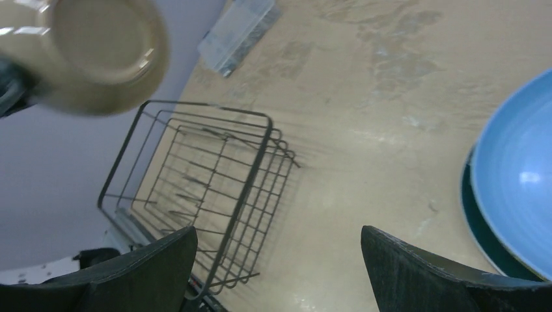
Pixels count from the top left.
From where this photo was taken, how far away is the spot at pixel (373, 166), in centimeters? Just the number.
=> 37.9
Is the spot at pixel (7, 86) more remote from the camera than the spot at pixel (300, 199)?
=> No
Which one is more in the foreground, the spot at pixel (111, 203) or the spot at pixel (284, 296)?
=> spot at pixel (284, 296)
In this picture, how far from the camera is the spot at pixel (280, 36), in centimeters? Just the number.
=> 59.5
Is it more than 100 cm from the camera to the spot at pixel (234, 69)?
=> No
